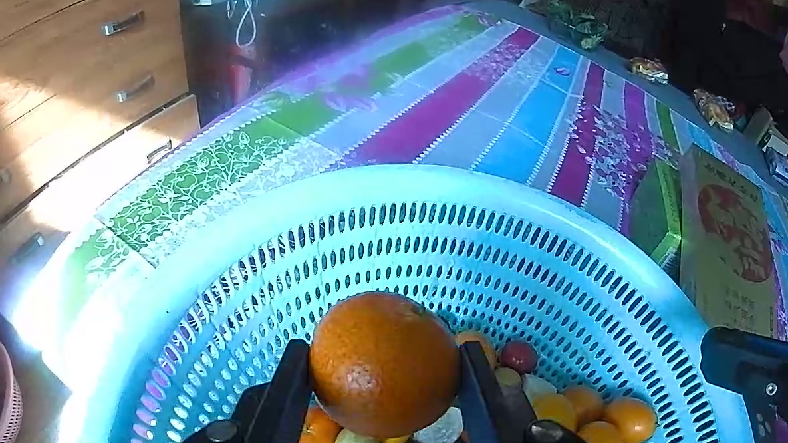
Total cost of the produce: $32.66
Question: distance camera the yellow-and-red box near (727, 246)
Report lengths in millimetres. Just the number.
Answer: 277

Question: Measure how far the large orange near (385, 362) and the round light-blue perforated basket near (451, 233) are from each other. Report lengths in millimetres. Just the number.
Answer: 181

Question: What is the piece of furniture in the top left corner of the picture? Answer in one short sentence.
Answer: It is a wooden set of drawers with metal handles.

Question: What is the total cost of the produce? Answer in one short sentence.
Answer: The total cost of the produce is $32.66.

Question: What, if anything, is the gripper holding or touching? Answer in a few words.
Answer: An orange citrus fruit.

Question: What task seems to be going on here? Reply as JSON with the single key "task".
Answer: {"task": "moving an orange into or out of a basket of fruit"}

Question: Planning a pinch grasp: is the large orange near (385, 362) narrower than the 80 mm finger gap?
Answer: yes

